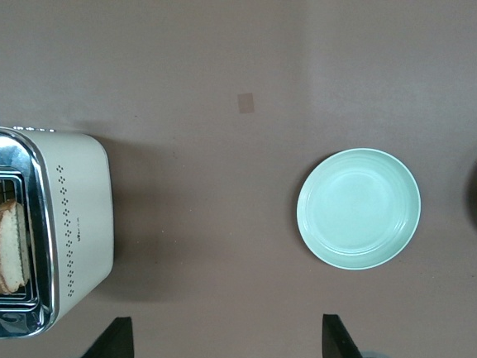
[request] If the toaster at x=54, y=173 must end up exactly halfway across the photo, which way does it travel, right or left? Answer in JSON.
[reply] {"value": "right"}
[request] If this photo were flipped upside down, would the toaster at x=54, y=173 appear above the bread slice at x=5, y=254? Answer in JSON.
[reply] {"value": "no"}
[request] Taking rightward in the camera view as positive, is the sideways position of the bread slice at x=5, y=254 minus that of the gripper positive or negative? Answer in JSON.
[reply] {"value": "negative"}
